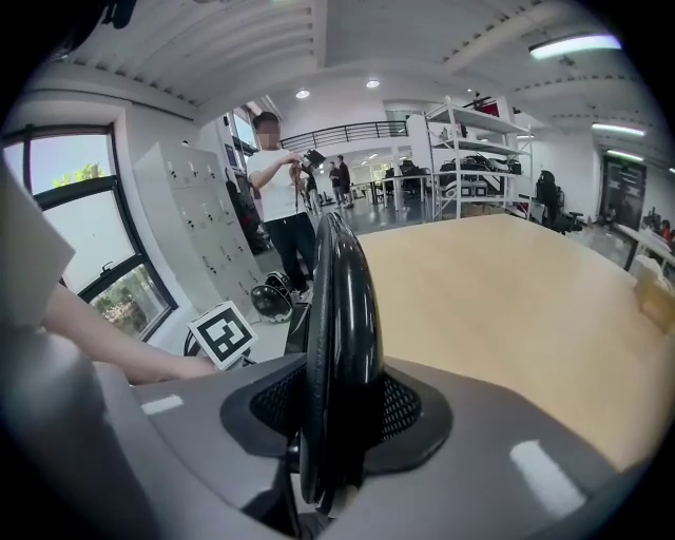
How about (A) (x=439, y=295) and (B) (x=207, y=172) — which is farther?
(B) (x=207, y=172)

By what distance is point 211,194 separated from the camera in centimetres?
130.4

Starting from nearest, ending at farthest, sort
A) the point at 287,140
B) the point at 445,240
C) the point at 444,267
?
1. the point at 444,267
2. the point at 445,240
3. the point at 287,140

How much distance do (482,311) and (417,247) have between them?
30.0cm

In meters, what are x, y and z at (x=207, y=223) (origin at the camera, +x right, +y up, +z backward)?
(-1.230, 0.485, -1.232)

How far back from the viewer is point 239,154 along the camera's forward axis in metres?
2.933

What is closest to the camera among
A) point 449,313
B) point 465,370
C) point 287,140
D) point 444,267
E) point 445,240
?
point 465,370

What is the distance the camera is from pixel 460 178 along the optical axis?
58.71 inches

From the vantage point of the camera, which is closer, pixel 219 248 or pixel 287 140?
pixel 219 248

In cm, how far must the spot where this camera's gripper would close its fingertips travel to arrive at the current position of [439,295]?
28.3

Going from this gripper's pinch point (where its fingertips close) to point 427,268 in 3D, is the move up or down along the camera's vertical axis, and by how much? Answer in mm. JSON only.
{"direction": "up", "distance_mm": 67}

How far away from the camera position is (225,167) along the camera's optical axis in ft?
6.309

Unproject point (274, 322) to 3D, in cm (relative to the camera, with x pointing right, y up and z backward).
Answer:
(-57.2, -44.4, -138.2)

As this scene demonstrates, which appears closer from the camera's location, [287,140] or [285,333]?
[285,333]

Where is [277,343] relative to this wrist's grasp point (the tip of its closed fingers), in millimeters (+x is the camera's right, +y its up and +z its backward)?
(-473, -512, -1092)

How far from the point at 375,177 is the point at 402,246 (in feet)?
20.911

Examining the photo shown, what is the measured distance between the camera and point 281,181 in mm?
1098

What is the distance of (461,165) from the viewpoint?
149.9 centimetres

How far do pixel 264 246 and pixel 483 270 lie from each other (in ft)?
9.626

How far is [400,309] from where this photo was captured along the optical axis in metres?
0.289

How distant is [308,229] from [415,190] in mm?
4044

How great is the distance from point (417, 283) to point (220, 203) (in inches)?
79.25

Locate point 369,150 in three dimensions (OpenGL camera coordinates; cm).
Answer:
(141.4, 534.5, -579.9)

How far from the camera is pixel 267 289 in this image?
1256 mm

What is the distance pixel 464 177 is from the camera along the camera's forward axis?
1.598m

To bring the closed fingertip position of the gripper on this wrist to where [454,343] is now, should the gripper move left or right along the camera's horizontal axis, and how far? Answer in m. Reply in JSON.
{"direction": "right", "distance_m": 0.187}

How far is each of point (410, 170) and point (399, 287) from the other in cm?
491.9
